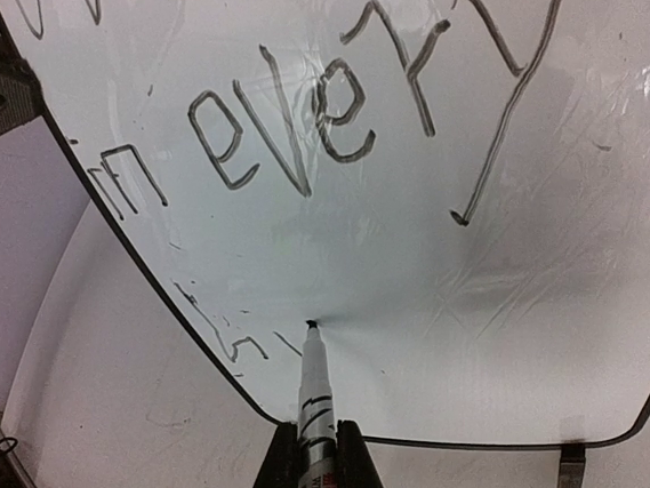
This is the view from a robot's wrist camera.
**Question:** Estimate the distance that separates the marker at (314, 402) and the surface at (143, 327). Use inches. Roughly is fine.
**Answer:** 13

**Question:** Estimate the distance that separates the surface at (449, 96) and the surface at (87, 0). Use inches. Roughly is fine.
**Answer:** 4

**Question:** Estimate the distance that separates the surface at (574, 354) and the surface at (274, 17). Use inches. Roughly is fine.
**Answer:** 5

